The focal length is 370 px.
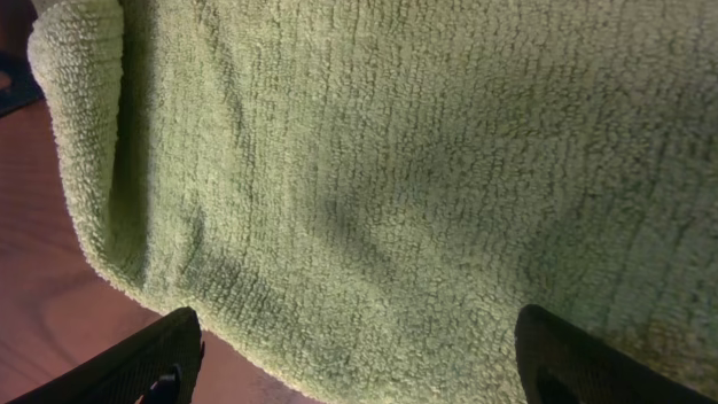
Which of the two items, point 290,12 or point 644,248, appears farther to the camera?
point 290,12

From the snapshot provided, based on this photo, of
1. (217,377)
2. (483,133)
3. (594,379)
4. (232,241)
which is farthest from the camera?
(217,377)

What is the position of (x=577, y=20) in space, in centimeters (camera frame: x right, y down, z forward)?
(5.0, -4.2, 8.5)

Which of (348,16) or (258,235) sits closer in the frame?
(348,16)

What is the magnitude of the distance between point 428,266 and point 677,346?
0.057 meters

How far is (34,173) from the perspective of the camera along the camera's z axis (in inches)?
8.20

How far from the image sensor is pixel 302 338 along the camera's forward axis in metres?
0.125

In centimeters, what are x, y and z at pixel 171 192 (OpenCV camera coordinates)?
(-7.6, -0.4, 14.8)

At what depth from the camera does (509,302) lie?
9.8 cm

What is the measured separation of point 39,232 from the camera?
0.214 m

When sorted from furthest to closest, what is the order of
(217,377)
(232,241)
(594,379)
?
(217,377) > (232,241) > (594,379)

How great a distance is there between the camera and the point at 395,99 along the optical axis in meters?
0.106

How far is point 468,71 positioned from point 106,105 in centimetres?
13.5

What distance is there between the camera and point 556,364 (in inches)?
3.07

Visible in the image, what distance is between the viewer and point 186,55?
13.8 centimetres

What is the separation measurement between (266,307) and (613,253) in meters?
0.105

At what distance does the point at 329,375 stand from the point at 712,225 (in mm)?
106

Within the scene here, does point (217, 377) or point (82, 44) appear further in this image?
point (217, 377)

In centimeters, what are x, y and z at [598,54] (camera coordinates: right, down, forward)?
(5.4, -3.3, 8.4)

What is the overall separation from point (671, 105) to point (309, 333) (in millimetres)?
115

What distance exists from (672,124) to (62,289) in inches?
10.98

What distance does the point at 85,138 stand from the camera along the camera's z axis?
0.140 metres

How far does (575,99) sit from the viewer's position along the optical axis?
8.7 centimetres
